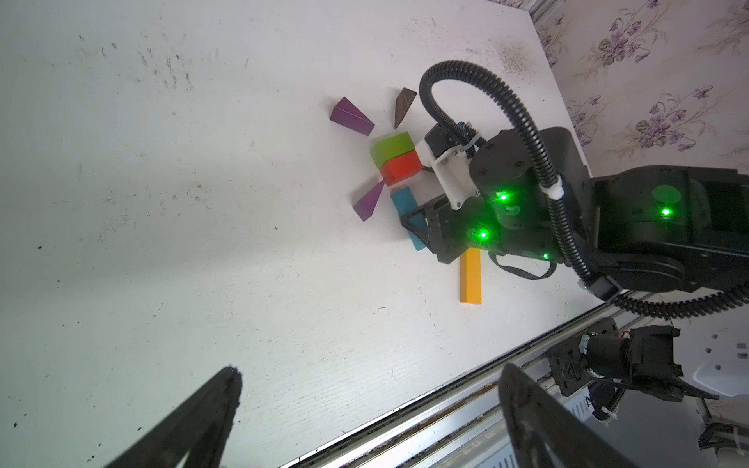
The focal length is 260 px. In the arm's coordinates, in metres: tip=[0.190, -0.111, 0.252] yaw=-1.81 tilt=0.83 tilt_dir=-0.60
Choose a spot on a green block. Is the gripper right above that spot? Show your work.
Green block: pixel (393, 147)
Where the gripper would land: (297, 334)
Error right in the picture ≈ 0.118 m
Error up in the picture ≈ 0.246 m
Picture right, in the arm's axes = (cos(yaw), sin(yaw)) = (cos(-1.81), sin(-1.81)) = (-0.237, -0.972)
Picture up, in the arm's axes = (-sin(yaw), cos(yaw)) = (0.972, -0.237)
Move = error right * picture right + error up * picture up = 0.118 * (-0.237, -0.972) + 0.246 * (0.972, -0.237) = (0.211, -0.173) m
Goal = tip + move = (0.190, -0.111) + (0.211, -0.173) = (0.401, -0.284) m
Distance to move = sqrt(0.211^2 + (-0.173)^2) = 0.273 m
Lined up (within 0.02 m)? 0.273 >= 0.02, so no
